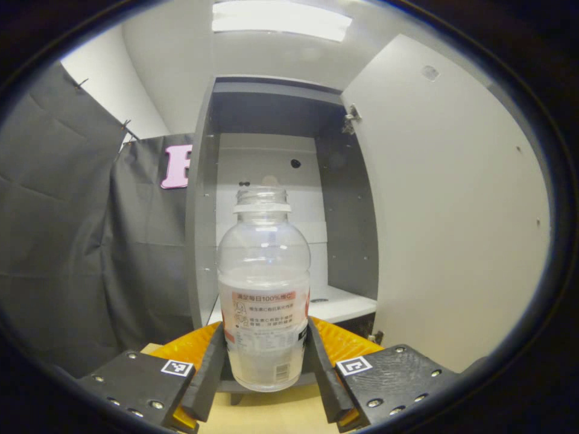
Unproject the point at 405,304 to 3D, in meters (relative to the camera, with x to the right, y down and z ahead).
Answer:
(0.222, 0.177, 0.274)

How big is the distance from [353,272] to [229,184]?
0.495m

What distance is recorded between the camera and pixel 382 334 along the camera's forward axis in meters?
0.299

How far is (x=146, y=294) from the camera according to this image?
657 millimetres

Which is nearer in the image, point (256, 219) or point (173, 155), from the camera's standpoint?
point (256, 219)

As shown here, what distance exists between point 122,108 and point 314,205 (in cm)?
232.6

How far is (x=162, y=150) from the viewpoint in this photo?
1012 mm

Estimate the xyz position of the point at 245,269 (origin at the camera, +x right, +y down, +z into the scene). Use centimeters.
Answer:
(-2.4, 3.4, 10.2)

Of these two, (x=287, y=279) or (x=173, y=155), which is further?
(x=173, y=155)

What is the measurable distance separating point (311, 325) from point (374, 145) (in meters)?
0.408

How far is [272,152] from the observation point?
689 mm

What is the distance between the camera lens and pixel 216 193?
1.884ft

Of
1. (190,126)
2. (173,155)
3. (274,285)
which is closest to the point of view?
(274,285)

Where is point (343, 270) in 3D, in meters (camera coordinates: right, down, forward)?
(0.164, 0.179, 0.536)

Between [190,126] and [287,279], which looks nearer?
[287,279]

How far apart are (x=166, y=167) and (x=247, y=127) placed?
699mm

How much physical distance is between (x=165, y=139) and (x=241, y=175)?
0.953 meters

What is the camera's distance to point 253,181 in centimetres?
64.1

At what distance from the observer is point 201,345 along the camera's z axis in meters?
0.089

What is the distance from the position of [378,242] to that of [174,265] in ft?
2.742

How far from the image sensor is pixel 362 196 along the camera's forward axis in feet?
1.491

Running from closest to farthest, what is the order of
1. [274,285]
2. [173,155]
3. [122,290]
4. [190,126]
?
[274,285] → [122,290] → [173,155] → [190,126]

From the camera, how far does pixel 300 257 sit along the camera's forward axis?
11.5 cm
